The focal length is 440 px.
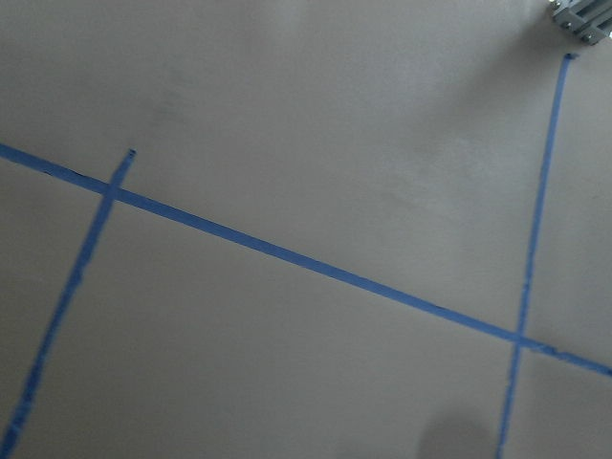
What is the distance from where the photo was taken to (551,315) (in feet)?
1.355

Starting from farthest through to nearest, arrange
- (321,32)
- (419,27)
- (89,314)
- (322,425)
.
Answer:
(419,27)
(321,32)
(322,425)
(89,314)

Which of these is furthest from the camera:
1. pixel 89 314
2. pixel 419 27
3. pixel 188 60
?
pixel 419 27

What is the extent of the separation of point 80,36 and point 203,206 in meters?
0.169

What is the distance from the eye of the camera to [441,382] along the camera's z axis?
0.376 metres

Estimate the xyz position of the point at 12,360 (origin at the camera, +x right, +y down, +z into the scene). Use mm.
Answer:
(-204, 89, 307)

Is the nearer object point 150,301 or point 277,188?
point 150,301

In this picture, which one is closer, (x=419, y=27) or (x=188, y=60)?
(x=188, y=60)

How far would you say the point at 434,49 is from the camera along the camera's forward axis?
17.20 inches

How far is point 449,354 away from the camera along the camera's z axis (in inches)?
15.06

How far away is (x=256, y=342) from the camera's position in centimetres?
34.7

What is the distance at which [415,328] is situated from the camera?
380mm

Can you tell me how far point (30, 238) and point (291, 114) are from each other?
22.6 centimetres

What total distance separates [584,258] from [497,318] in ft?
0.386

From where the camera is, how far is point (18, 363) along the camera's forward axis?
30.8 centimetres

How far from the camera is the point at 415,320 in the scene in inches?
15.00

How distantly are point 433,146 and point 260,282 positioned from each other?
206 mm

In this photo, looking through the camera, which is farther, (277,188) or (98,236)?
(277,188)

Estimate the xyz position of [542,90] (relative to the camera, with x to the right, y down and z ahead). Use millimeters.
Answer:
(244, -147, 459)

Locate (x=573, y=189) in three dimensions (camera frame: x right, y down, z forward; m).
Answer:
(0.268, -0.042, 0.445)

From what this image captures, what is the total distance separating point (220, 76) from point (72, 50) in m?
0.117

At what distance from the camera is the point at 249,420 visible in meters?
0.336

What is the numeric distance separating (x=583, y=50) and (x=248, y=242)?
425 millimetres
